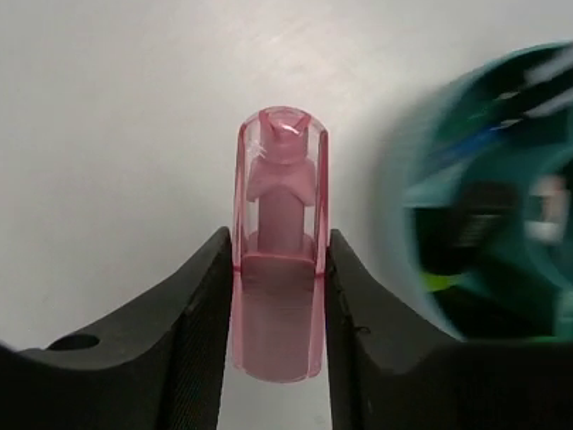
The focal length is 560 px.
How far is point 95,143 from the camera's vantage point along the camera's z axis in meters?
0.317

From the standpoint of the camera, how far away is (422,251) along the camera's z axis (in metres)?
0.249

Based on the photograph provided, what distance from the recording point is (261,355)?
158mm

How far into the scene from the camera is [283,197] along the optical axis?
139mm

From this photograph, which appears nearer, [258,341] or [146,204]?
[258,341]

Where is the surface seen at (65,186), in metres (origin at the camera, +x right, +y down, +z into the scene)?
(-0.126, -0.017, 0.319)

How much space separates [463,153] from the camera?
0.841ft

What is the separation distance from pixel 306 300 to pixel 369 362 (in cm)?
8.1

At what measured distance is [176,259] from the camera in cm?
32.6

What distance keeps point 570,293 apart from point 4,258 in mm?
293

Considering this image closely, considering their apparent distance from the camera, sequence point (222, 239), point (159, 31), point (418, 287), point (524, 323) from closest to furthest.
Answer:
point (222, 239), point (418, 287), point (524, 323), point (159, 31)

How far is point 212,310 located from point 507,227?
0.504 feet

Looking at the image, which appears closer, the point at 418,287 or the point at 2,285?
the point at 418,287

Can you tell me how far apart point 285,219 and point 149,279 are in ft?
0.669

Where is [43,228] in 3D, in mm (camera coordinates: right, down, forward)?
(-139, 7, 320)

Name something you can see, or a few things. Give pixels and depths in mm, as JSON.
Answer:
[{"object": "round teal organiser", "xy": [556, 200], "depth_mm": 246}, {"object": "pink marker", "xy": [279, 245], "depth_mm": 144}]

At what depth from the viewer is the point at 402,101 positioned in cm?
32.4

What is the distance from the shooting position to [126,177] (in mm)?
320
